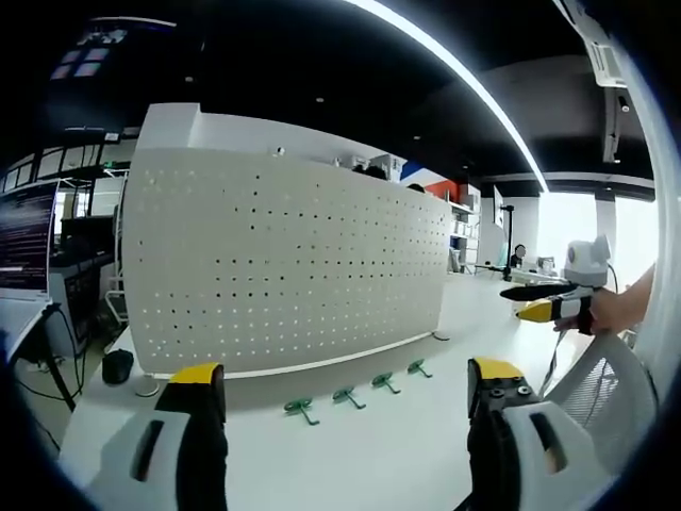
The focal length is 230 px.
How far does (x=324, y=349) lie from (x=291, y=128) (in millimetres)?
3029

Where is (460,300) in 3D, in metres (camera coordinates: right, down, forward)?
(0.559, 0.195, 0.969)

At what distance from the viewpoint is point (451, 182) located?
14.319 feet

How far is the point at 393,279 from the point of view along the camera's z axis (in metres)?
0.48

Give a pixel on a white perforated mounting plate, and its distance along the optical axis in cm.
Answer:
(277, 265), 34.4 cm

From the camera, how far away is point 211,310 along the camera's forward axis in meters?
0.29

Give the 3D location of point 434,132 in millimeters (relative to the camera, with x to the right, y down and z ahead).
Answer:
(1370, -1923, 2805)

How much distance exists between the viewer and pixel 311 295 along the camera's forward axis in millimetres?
381

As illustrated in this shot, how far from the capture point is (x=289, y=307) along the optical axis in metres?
0.36

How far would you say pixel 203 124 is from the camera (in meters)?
2.04

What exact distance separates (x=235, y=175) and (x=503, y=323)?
0.90 meters

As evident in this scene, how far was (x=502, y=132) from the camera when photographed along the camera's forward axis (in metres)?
2.43

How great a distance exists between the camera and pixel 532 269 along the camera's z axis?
9.153 feet

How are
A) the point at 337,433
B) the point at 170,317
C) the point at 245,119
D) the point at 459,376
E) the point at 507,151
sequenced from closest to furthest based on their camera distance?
the point at 337,433, the point at 170,317, the point at 459,376, the point at 245,119, the point at 507,151

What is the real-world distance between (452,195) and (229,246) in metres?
4.96

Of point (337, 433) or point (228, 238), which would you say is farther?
point (228, 238)

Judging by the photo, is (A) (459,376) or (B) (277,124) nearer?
(A) (459,376)

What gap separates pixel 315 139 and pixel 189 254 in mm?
3050
